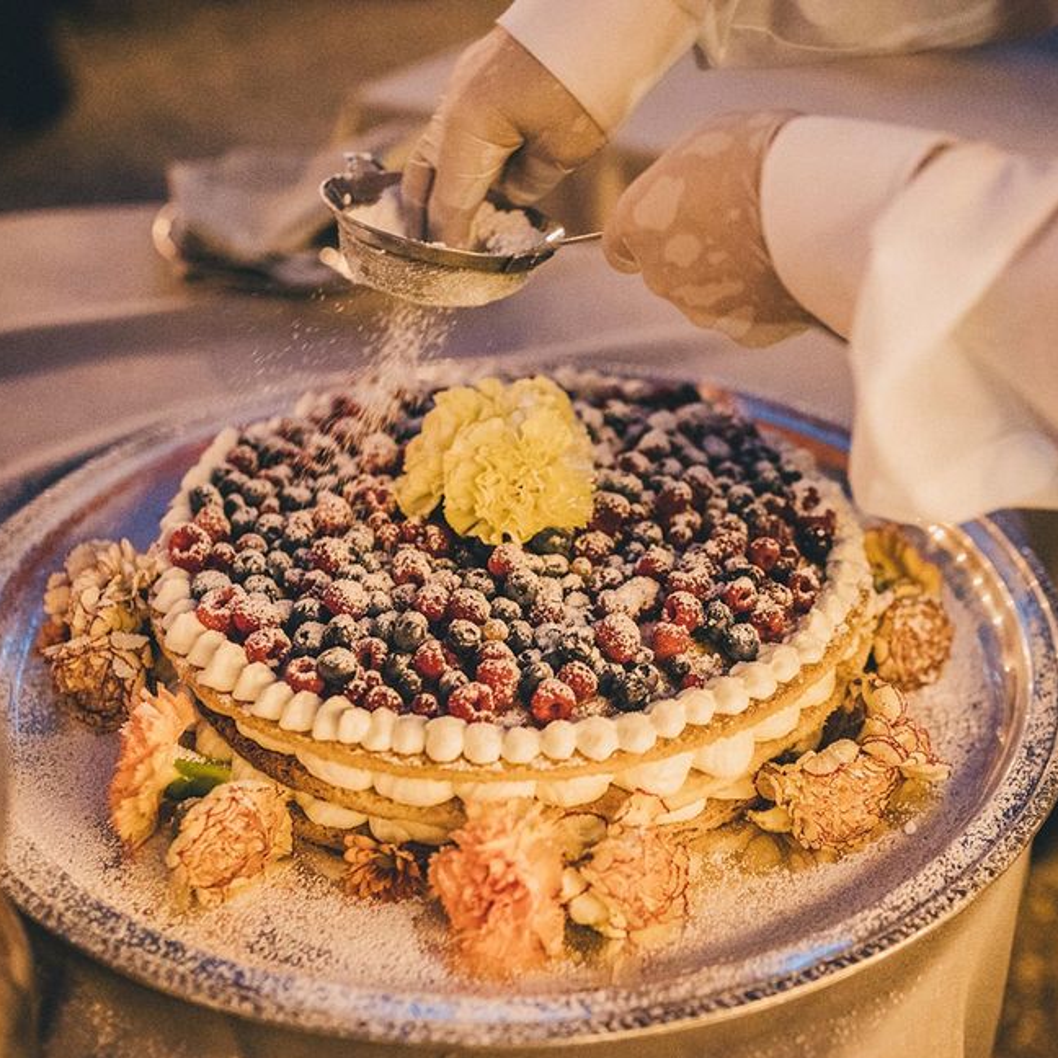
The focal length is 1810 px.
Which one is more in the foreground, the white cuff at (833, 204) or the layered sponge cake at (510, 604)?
The white cuff.
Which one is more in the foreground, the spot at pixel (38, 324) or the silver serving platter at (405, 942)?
The silver serving platter at (405, 942).
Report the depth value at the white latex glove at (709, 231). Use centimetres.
Approximately 75.9 cm.
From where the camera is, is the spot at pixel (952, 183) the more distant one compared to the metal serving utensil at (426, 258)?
No.
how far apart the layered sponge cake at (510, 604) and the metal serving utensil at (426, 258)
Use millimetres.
Approximately 169 mm.
